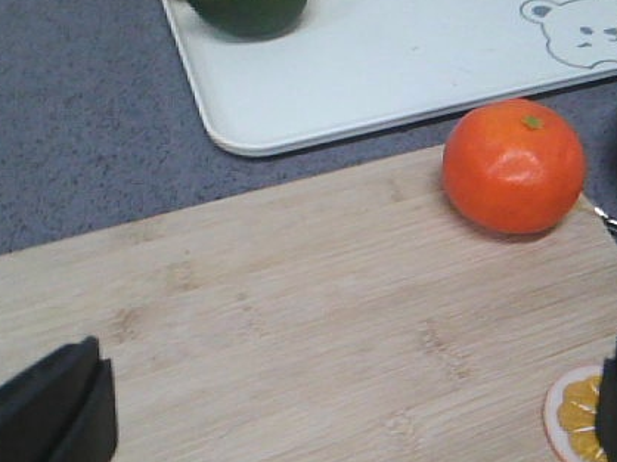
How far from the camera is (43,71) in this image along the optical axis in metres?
0.50

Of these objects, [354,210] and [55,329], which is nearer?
[55,329]

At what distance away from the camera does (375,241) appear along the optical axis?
1.237 ft

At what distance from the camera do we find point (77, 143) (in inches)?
17.74

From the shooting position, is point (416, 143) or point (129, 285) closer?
point (129, 285)

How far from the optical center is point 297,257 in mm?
369

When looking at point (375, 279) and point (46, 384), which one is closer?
point (46, 384)

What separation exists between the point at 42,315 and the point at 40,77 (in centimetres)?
21.1

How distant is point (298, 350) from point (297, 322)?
0.050 feet

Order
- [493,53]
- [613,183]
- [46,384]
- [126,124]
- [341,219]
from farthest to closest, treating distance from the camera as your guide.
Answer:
[493,53]
[126,124]
[613,183]
[341,219]
[46,384]

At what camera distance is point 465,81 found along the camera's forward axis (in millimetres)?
482

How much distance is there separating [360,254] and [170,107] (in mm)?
179

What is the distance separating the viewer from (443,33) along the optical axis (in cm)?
52.1

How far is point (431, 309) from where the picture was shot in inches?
13.70

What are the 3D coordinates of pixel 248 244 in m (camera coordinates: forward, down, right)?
(0.375, 0.007, -0.031)

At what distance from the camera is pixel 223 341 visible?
1.105 feet

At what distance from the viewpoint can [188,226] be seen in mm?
384

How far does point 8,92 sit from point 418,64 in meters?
0.27

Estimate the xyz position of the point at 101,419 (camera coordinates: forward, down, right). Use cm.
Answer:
(10.1, 2.5, -2.8)

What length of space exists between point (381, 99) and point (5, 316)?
0.840ft

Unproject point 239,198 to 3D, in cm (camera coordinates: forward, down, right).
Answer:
(39.6, -1.8, -3.7)

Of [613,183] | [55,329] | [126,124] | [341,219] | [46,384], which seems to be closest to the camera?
[46,384]

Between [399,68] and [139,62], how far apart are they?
0.18 m
